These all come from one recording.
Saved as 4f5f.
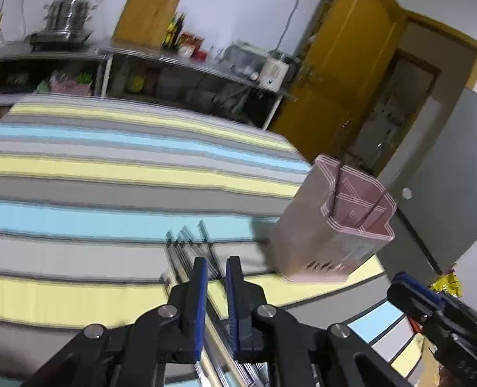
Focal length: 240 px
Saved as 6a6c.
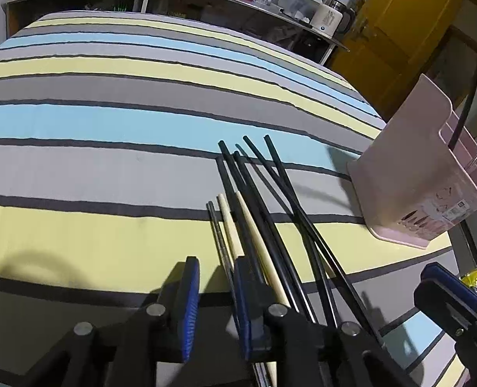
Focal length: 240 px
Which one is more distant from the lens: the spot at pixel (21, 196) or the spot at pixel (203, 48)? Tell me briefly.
The spot at pixel (203, 48) is farther.
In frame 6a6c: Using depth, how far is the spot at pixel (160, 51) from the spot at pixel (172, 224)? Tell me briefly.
Approximately 247 mm.
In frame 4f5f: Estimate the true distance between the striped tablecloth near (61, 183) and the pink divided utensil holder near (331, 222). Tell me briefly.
Somewhere around 337 mm.
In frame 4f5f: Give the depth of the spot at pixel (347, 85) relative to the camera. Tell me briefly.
It's 1577 mm away.
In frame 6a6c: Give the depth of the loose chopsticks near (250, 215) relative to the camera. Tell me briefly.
Its depth is about 154 mm.
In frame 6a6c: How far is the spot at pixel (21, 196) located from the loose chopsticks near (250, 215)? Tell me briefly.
Approximately 147 mm.
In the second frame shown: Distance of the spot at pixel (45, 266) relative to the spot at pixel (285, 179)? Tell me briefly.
174 mm or so.
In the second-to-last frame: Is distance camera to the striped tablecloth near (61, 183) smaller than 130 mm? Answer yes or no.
no
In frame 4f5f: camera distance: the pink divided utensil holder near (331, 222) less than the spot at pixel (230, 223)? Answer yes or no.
yes
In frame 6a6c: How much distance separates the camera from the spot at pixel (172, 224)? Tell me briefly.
It's roughly 133 mm from the lens.
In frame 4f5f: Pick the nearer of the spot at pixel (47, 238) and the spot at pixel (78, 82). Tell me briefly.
the spot at pixel (47, 238)
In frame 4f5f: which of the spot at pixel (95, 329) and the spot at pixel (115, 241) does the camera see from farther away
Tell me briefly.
The spot at pixel (115, 241) is the farther one.
